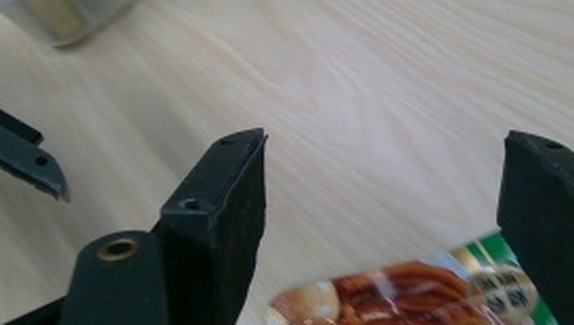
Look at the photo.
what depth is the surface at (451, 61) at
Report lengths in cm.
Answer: 23.2cm
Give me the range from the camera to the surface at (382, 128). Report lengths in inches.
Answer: 8.9in
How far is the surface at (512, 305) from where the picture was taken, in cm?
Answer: 16.7cm
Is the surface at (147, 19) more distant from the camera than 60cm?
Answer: No
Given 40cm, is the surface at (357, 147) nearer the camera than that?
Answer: Yes
